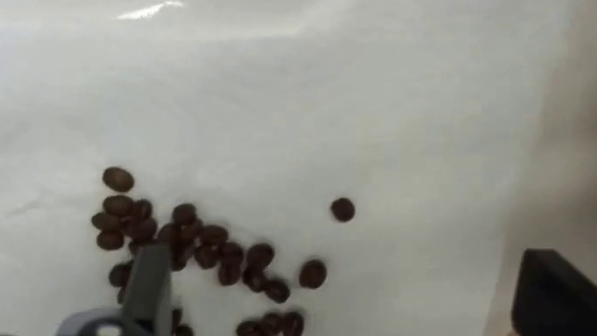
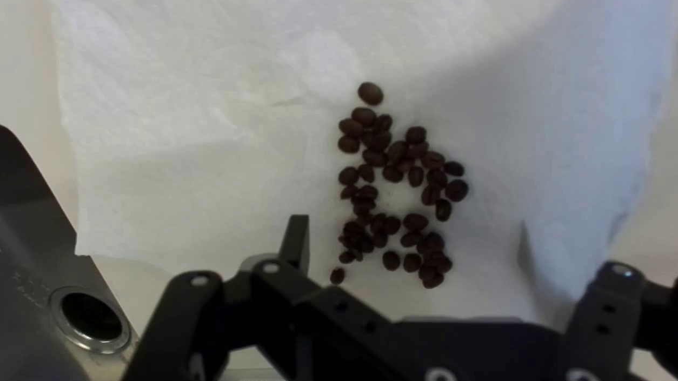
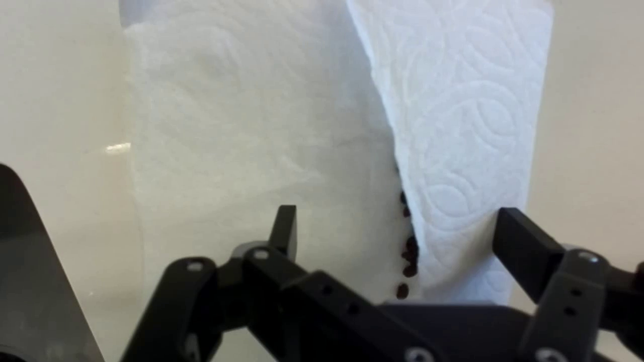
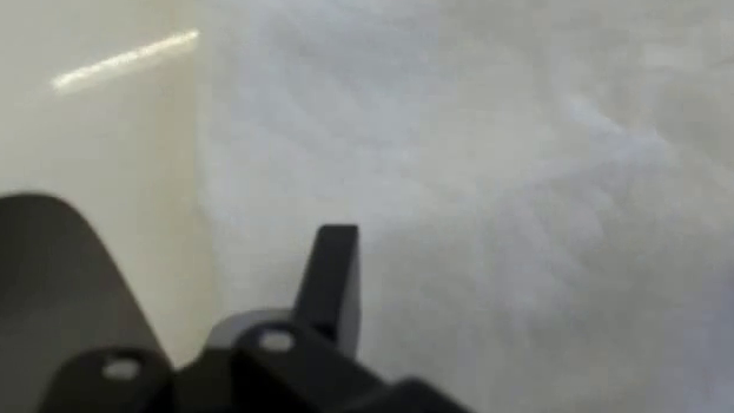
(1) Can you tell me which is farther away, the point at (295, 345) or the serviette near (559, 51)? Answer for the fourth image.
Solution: Ranking the point at (295, 345) and the serviette near (559, 51) by depth, the farther comes out as the serviette near (559, 51).
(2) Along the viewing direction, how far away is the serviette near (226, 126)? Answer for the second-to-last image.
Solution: Relative to the camera, the serviette near (226, 126) sits at a depth of 184 millimeters.
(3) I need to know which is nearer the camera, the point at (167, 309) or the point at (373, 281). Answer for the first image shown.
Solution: Of the point at (373, 281) and the point at (167, 309), the one nearer the lens is the point at (167, 309).
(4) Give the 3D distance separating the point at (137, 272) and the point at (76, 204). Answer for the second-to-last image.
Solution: In the real scene, the point at (137, 272) and the point at (76, 204) are separated by 49 millimeters, point to point.
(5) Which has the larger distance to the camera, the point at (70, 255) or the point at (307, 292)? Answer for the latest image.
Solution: Ranking the point at (70, 255) and the point at (307, 292) by depth, the farther comes out as the point at (70, 255).
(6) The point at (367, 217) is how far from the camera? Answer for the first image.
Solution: The point at (367, 217) sits 230 millimeters from the camera.
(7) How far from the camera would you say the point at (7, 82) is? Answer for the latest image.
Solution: The picture puts the point at (7, 82) at a depth of 183 millimeters.
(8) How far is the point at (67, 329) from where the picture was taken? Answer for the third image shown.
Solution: Measured from the camera, the point at (67, 329) is 221 millimeters away.
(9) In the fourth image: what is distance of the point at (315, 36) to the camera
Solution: From the lens, the point at (315, 36) is about 171 millimeters away.
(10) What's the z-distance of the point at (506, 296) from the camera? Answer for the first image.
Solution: The point at (506, 296) has a depth from the camera of 250 millimeters.
